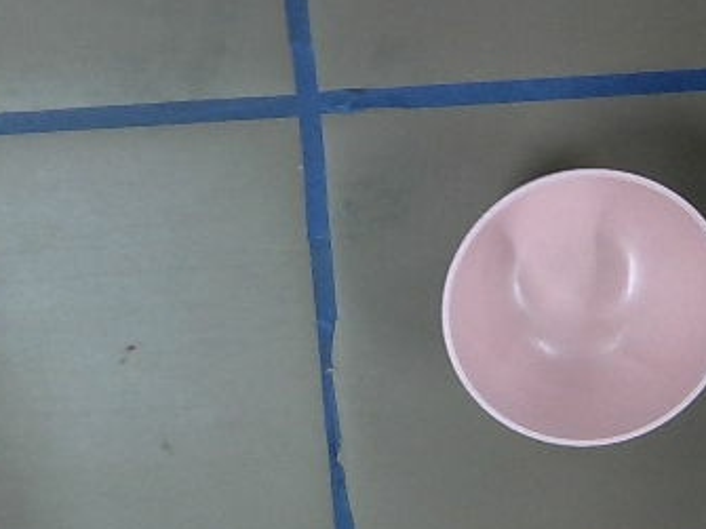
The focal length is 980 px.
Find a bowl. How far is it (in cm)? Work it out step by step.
Position in the image: (586, 308)
Edges: (590, 169), (590, 445)
Span in pixels = 445 − 169 = 276 px
True span ≈ 11.8 cm
Distance from the camera = focal length × true span ÷ span in pixels = 980 × 11.8 ÷ 276 = 41.9 cm
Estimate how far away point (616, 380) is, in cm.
43.7
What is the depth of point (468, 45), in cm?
42.1
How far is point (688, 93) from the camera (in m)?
0.429
